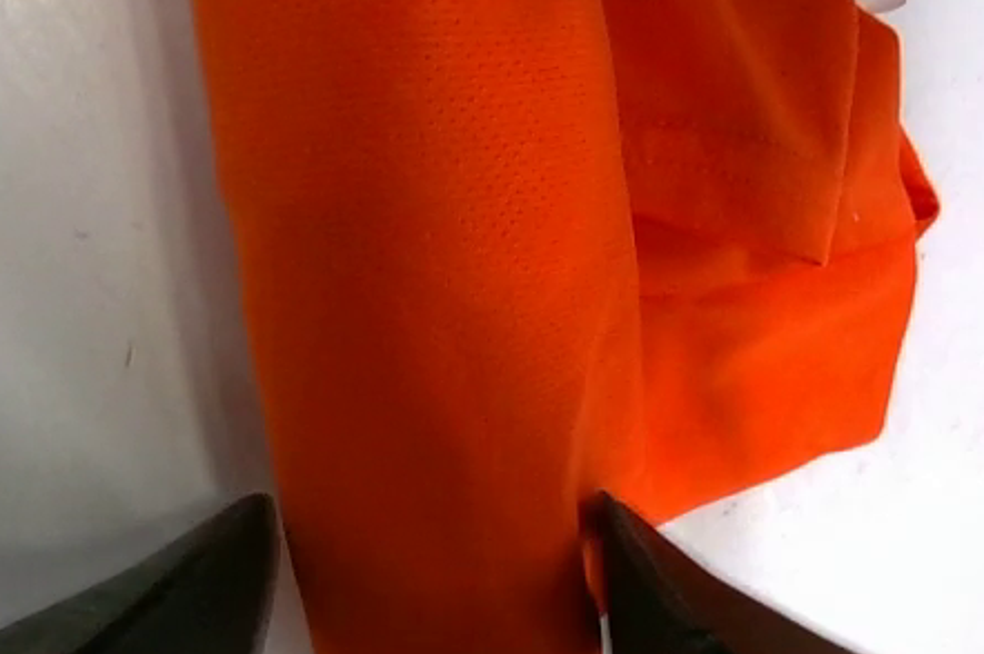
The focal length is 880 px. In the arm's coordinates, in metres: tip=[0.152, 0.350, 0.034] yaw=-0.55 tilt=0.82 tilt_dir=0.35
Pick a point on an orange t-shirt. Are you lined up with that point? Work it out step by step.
Orange t-shirt: at (579, 194)
Spot straight below the gripper: (429, 519)
Gap right in the image ≈ 0.016 m
Gap up in the image ≈ 0.054 m
Image right, in the arm's axes = (cos(yaw), sin(yaw)) = (cos(-0.55), sin(-0.55)) = (0.853, -0.523)
Image up, in the arm's axes = (-sin(yaw), cos(yaw)) = (0.523, 0.853)
Move = gap right × image right + gap up × image up = 0.016 × (0.853, -0.523) + 0.054 × (0.523, 0.853) = (0.042, 0.038) m
New position = tip + move = (0.152, 0.350) + (0.042, 0.038) = (0.194, 0.388) m
Distance to move = √(0.042² + 0.038²) = 0.057 m
Lined up (within 0.02 m)? 0.057 ≥ 0.02, so no
